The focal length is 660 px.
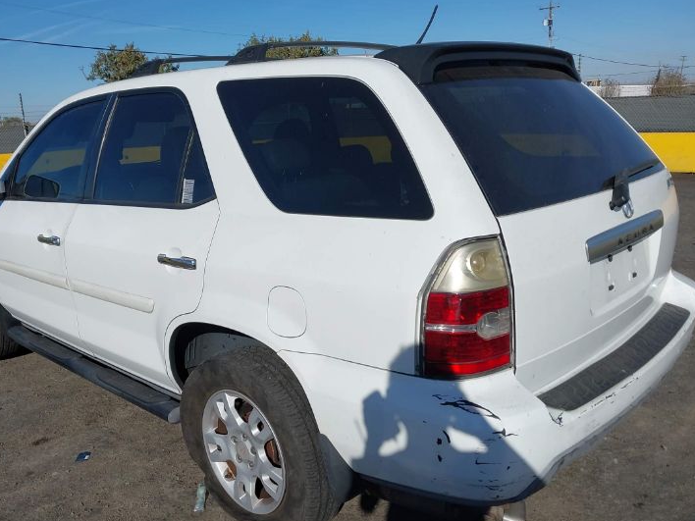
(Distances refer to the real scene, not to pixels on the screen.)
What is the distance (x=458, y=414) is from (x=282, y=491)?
0.87m

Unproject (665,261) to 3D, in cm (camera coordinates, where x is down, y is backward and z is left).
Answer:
(1, -299, -142)

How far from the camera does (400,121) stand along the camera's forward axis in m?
2.18

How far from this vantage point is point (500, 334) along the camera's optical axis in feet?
6.73

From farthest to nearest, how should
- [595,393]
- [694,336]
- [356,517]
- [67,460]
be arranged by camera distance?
[694,336]
[67,460]
[356,517]
[595,393]

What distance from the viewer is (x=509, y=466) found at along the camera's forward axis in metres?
1.97

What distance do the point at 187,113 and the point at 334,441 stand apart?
1.53 metres

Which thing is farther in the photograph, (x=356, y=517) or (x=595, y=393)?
(x=356, y=517)

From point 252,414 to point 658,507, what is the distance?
68.6 inches

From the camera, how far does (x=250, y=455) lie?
259cm

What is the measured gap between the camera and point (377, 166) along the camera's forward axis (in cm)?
225

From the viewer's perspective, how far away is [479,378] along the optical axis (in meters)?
2.03

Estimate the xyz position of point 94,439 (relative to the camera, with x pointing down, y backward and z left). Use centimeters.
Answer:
(97, -351, 137)

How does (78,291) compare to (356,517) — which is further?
(78,291)

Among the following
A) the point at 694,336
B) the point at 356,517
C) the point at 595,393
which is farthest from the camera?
the point at 694,336

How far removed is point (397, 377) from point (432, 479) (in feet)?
1.11

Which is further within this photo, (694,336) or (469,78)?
(694,336)

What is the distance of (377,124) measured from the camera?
229 centimetres

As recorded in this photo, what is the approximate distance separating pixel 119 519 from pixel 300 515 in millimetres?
925

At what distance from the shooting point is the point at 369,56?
2.42 meters

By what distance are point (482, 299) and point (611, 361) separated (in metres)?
0.83

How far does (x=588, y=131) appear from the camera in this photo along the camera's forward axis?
9.06 ft

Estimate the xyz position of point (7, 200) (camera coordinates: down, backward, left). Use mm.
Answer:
(-366, -3957, 2076)
